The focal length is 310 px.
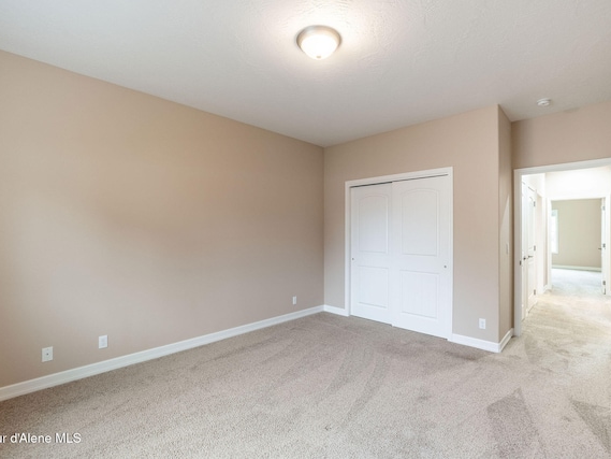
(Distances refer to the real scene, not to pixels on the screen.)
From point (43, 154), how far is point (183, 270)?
1.60 m

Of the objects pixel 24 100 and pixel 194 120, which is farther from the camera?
pixel 194 120

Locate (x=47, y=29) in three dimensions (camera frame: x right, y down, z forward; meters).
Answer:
(-1.83, -1.42, 2.22)

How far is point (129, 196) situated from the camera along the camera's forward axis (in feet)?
10.2

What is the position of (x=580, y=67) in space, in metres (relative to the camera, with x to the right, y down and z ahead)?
(2.33, -1.37, 2.53)

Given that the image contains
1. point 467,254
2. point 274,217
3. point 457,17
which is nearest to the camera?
point 457,17

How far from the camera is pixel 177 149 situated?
3433mm

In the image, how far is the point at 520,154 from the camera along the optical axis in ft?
12.3

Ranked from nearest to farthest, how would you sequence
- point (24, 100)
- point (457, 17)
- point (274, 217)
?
point (457, 17) → point (24, 100) → point (274, 217)

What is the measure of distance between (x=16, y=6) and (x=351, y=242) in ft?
13.7

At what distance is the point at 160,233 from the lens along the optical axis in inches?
130

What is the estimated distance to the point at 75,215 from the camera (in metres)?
2.79

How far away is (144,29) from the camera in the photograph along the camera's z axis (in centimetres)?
219

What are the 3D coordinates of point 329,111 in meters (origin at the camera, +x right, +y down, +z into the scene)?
(0.28, -1.39, 3.60)

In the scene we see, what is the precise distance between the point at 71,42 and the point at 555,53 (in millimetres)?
3725

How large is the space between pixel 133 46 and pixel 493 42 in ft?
8.93

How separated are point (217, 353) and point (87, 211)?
6.24 feet

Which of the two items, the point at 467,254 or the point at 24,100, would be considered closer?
the point at 24,100

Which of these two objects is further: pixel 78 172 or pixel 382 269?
pixel 382 269

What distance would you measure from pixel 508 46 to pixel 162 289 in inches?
150

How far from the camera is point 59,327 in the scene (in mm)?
2709

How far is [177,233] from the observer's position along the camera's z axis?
3.42 meters

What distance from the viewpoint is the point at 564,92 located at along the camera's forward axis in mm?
2989
